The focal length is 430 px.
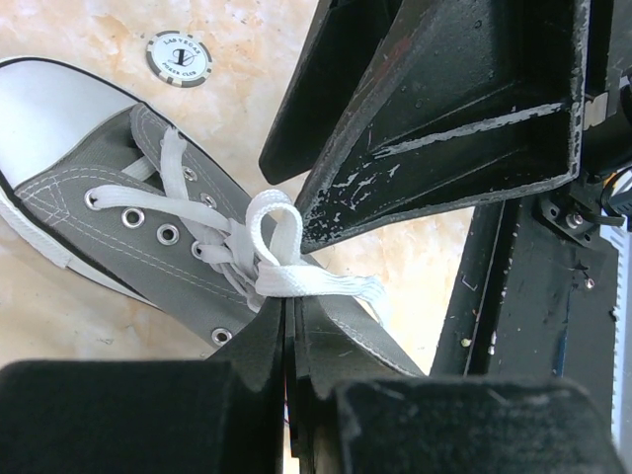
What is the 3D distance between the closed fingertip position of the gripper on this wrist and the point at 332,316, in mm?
49

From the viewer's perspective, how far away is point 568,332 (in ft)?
1.105

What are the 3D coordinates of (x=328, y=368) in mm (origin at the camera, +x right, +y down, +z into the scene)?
(2, 24, 78)

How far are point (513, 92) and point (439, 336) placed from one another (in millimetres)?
202

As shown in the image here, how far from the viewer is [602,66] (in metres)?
0.114

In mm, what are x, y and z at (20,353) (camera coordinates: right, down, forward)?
(-131, 51, 180)

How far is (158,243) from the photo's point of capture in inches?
7.06

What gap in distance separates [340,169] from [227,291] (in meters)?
0.092

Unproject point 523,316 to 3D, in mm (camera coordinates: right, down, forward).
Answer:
(154, 59, 323)

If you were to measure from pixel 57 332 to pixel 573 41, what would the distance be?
21.7 centimetres

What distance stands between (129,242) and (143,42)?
0.484ft

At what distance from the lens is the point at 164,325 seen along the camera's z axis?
21.1 centimetres

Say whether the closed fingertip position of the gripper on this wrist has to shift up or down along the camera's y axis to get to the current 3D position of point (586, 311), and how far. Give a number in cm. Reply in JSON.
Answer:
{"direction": "down", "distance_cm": 4.1}

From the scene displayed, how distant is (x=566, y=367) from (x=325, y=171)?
11.76 inches

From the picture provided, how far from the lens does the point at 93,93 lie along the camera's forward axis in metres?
0.189

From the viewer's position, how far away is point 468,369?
303mm

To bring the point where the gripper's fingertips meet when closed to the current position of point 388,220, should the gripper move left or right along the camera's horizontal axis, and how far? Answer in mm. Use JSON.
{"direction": "right", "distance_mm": 30}

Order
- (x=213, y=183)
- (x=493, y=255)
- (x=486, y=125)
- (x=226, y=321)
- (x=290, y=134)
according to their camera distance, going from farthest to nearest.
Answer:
(x=493, y=255), (x=213, y=183), (x=226, y=321), (x=290, y=134), (x=486, y=125)

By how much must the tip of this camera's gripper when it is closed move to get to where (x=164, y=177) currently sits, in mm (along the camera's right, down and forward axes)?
(-56, -45, 28)

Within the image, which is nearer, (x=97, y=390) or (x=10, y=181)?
(x=97, y=390)

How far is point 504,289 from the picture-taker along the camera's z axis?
325 millimetres

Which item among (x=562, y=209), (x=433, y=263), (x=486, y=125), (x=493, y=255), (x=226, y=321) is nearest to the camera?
(x=486, y=125)

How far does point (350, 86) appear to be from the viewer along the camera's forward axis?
0.154 m

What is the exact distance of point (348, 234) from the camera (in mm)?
132

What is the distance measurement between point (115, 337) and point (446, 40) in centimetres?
18.6

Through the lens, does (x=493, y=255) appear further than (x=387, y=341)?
Yes
